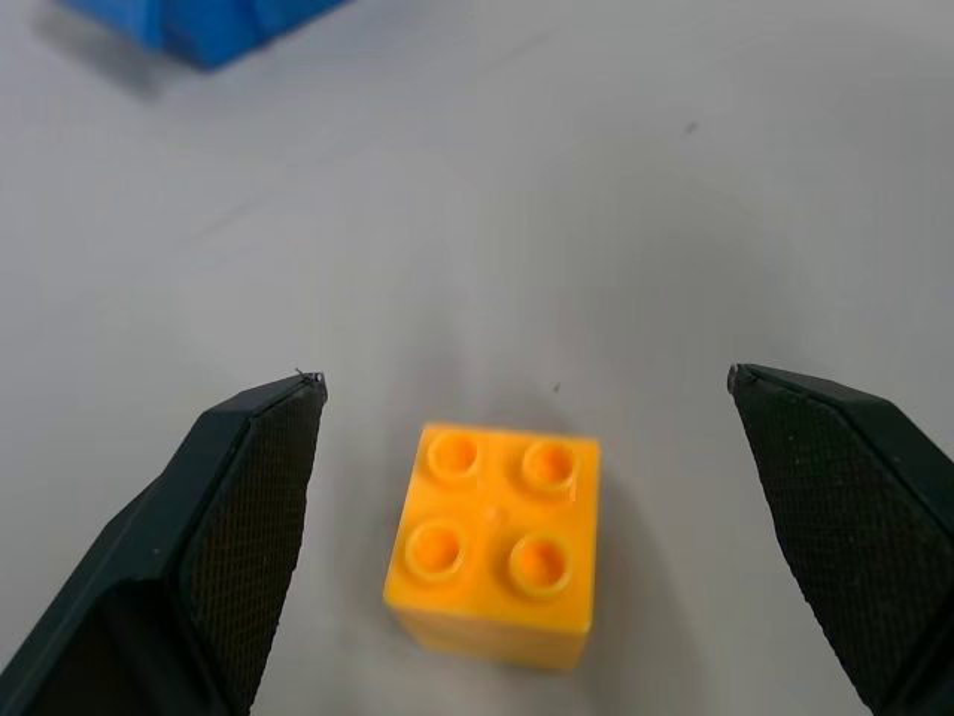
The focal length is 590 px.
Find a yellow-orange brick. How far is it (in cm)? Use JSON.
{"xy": [495, 542], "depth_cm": 10.7}
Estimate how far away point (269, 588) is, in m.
0.073
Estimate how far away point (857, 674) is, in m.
0.069
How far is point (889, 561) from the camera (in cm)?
6.4
